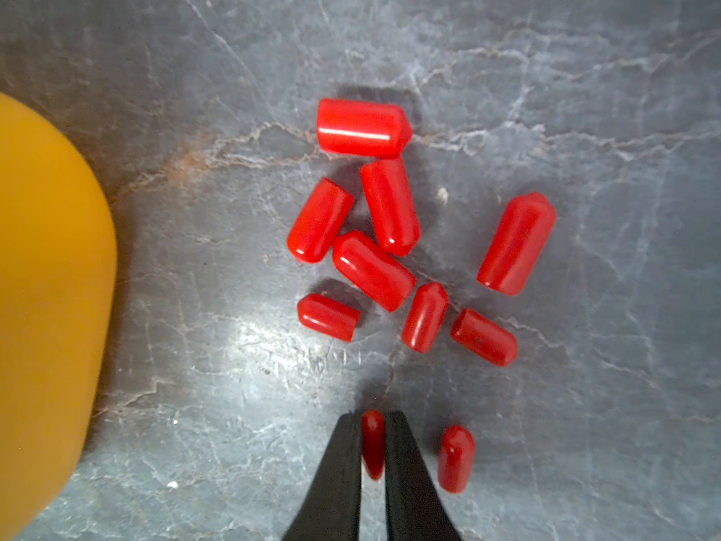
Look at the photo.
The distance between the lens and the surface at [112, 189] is one hundred two millimetres.
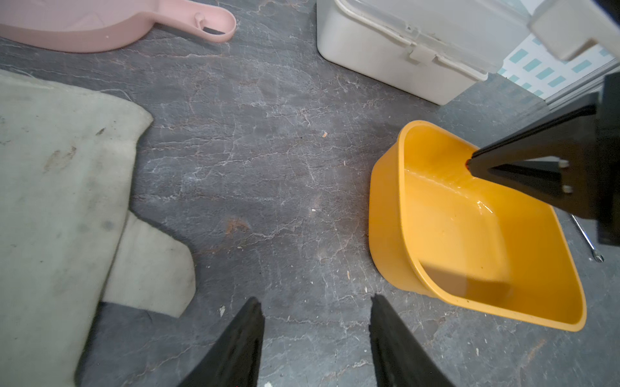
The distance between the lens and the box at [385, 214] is one hundred ninety-four millimetres.
